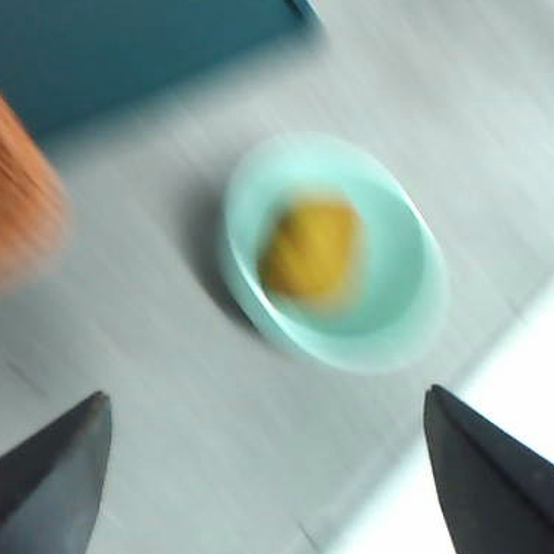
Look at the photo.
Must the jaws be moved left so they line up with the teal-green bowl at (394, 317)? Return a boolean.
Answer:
false
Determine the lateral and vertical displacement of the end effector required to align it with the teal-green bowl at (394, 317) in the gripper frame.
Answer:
6.6 cm right, then 8.9 cm down
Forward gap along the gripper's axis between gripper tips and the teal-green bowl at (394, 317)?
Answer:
21.7 cm
